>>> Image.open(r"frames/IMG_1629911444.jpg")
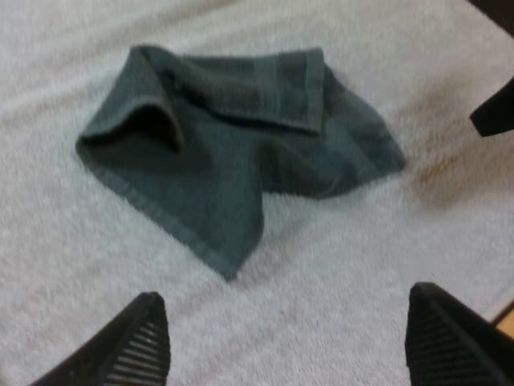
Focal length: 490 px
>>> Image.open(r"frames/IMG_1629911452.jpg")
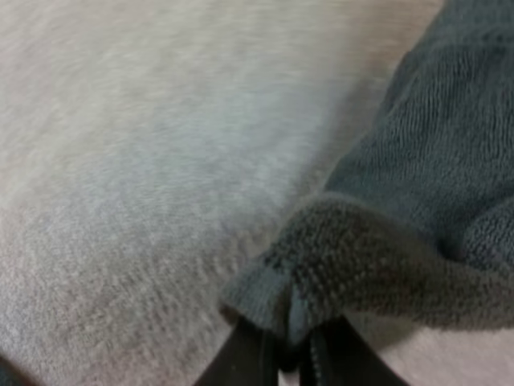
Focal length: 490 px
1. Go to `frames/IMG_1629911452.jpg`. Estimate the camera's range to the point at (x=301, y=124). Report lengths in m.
approx. 0.349 metres
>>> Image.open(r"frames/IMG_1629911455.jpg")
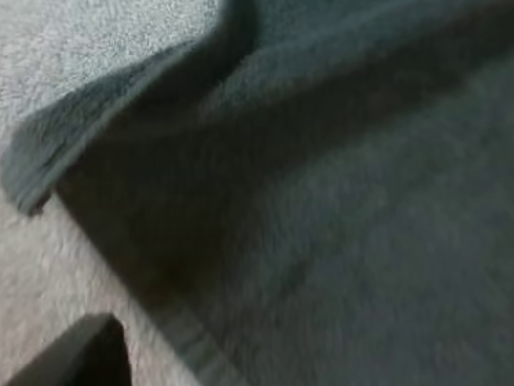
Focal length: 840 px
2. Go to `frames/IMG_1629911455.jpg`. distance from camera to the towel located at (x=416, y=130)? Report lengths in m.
approx. 0.301 metres
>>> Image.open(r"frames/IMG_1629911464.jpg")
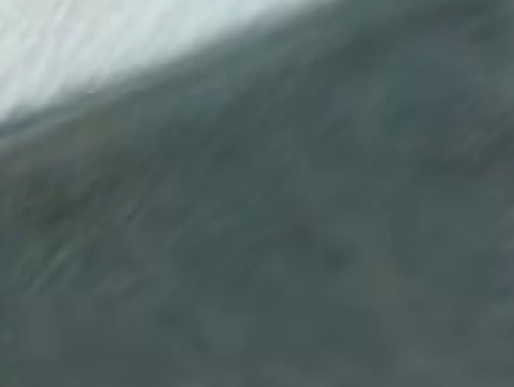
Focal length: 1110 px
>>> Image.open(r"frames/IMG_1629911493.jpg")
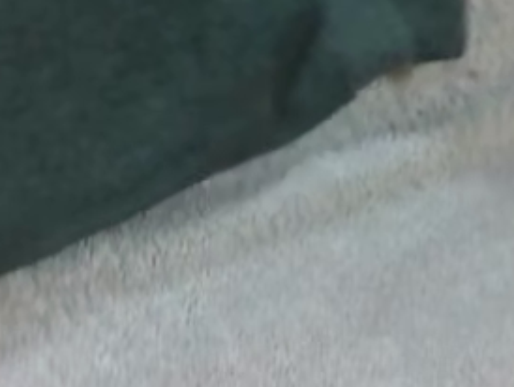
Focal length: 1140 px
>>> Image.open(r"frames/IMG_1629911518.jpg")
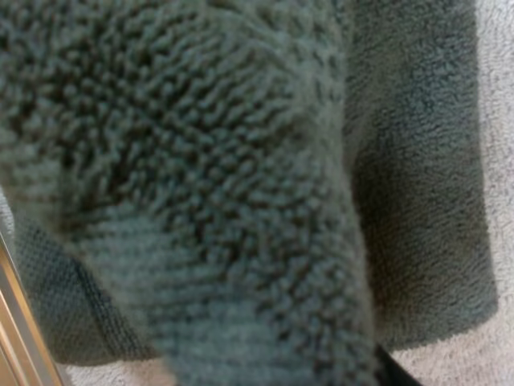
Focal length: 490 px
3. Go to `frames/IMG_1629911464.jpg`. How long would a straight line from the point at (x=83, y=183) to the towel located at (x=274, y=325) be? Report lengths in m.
approx. 0.053 metres
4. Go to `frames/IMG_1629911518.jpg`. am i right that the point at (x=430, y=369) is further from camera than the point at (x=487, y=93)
yes
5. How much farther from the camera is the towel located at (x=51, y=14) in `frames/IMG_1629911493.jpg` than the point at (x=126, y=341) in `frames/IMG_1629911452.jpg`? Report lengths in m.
0.060 metres
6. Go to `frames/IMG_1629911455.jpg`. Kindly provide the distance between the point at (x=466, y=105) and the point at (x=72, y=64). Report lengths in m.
approx. 0.143 metres
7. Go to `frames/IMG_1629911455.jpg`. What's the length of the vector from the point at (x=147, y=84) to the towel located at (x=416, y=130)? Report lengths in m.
approx. 0.097 metres
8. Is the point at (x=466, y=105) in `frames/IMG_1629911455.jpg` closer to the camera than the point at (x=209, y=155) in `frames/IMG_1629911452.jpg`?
yes
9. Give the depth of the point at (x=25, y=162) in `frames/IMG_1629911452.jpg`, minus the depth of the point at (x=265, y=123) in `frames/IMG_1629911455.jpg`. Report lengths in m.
0.048 metres
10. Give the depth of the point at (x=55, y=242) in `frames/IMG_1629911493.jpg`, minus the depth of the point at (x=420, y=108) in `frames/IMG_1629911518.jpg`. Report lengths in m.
0.213 metres
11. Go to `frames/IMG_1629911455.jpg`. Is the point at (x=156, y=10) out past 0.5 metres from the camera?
no
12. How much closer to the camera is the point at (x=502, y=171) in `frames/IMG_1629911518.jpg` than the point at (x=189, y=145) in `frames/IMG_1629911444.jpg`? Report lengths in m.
0.264 metres
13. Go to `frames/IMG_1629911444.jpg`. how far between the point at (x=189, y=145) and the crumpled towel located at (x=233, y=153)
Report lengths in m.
approx. 0.039 metres
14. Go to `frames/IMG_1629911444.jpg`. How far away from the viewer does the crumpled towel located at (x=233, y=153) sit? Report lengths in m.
approx. 0.433 metres
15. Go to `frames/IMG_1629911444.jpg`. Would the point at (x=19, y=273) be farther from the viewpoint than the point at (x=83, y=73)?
no
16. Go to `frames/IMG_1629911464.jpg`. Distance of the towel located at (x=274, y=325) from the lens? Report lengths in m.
approx. 0.240 metres
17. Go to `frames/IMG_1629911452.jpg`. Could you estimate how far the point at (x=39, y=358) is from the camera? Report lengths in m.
approx. 0.327 metres
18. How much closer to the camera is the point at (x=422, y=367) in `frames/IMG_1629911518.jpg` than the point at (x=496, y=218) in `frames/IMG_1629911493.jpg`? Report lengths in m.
0.262 metres
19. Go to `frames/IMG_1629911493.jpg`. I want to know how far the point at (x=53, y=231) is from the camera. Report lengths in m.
approx. 0.365 metres
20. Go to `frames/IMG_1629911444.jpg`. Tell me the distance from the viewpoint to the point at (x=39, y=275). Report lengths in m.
approx. 0.344 metres
